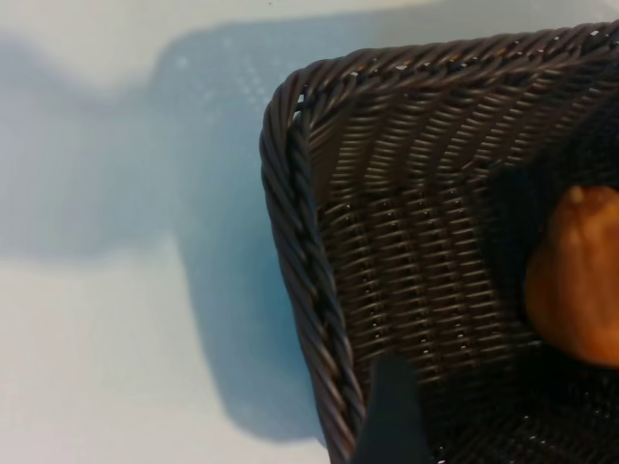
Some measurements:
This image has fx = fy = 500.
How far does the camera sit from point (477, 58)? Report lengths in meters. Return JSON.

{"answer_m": 0.237}

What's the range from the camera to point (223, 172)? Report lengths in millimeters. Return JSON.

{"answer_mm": 304}

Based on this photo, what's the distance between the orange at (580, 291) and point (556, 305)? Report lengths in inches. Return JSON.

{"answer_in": 0.8}

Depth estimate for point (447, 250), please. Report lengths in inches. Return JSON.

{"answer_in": 12.6}

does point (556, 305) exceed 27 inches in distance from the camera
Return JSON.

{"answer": false}

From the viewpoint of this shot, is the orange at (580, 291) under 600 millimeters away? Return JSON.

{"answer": true}

